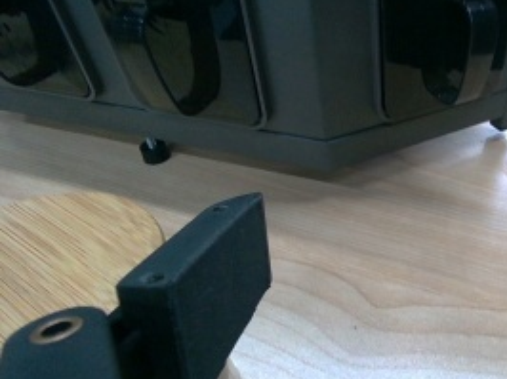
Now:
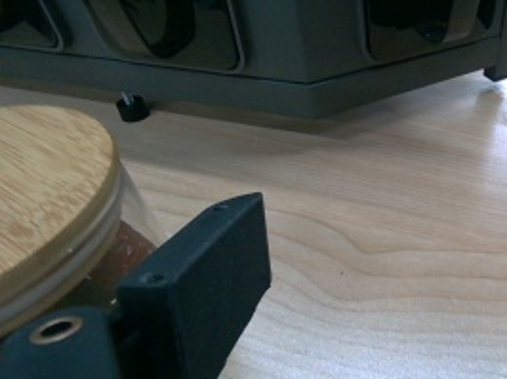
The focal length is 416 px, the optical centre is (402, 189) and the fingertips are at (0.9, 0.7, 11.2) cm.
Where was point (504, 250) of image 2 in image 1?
out of view
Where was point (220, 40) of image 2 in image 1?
[243, 98]
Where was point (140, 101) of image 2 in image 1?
[162, 145]
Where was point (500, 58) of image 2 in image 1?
out of view
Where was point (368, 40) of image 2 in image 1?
[384, 101]
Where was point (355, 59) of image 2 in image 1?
[370, 117]
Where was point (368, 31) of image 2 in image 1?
[384, 93]
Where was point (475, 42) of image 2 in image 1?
[485, 98]
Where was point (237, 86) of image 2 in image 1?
[258, 139]
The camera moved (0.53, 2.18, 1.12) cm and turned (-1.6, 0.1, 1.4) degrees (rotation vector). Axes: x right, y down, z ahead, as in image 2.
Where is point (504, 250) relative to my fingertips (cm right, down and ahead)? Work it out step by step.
Match in image 1: out of view, so can't triangulate
Estimated depth ~ 18.5 cm
Right of the camera = (x - centre x) * depth / focal length = (504 - 402) * 18.5 / 416 = 4.5 cm
Down from the camera = (y - centre y) * depth / focal length = (250 - 189) * 18.5 / 416 = 2.7 cm
From the fingertips = (right, down, depth) - fingertips = (4.5, 2.7, 18.5) - (0.9, 0.7, 11.2) = (3.6, 2.0, 7.3) cm
Between the fingers? no
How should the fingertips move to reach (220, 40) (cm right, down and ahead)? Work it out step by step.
Match in image 1: (243, 98)
Lens distortion: small
Corrected for the turn = (243, 98) rotated by (1.6, -0.1, -1.4) degrees = (239, 90)
Parallax in y = 90 - 40 = 50 px
Pixels from centre = 90 - 189 = -99 px
Depth = (focal length * move down - pixels from centre * move ahead) / parallax = (416 * 2.18 - (-99) * 1.12) / 50 = (906.88 - (-110.88)) / 50 = 1017.76 / 50 = 20.4 cm
Right of the camera = (x - centre x) * depth / focal length = (220 - 402) * 20.4 / 416 = -8.9 cm
Down from the camera = (y - centre y) * depth / focal length = (40 - 189) * 20.4 / 416 = -7.3 cm
From the fingertips = (right, down, depth) - fingertips = (-8.9, -7.3, 20.4) - (0.9, 0.7, 11.2) = (-9.8, -8.0, 9.2) cm
Between the fingers? no
